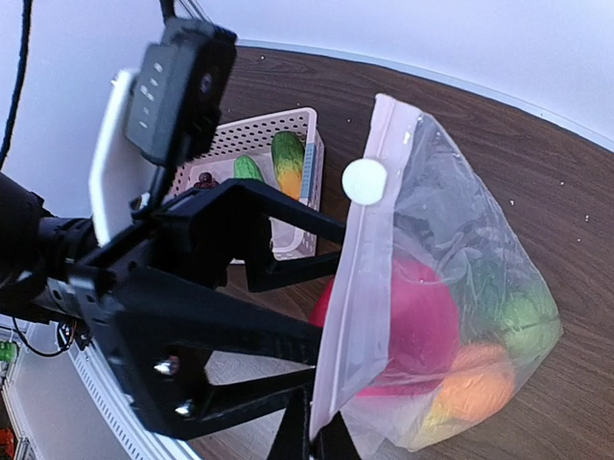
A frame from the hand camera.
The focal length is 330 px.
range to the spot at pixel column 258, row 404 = 9.5 cm
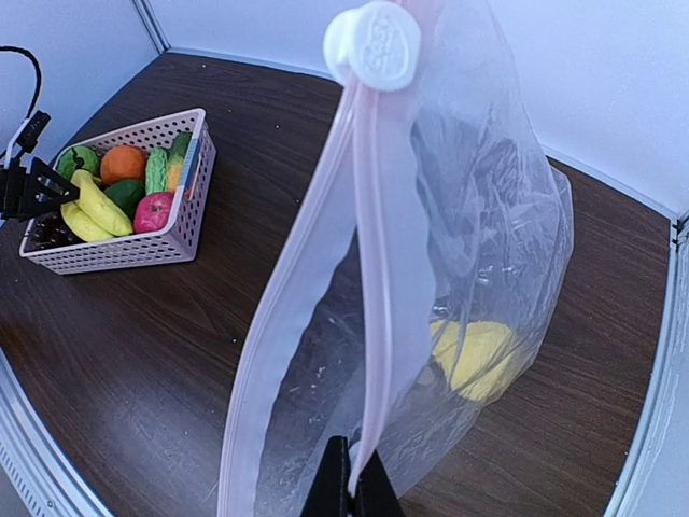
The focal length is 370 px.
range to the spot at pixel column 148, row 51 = 74.0 cm
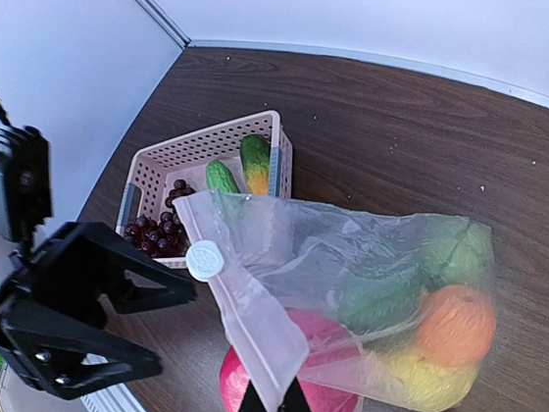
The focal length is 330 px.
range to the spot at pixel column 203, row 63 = 73.7 cm
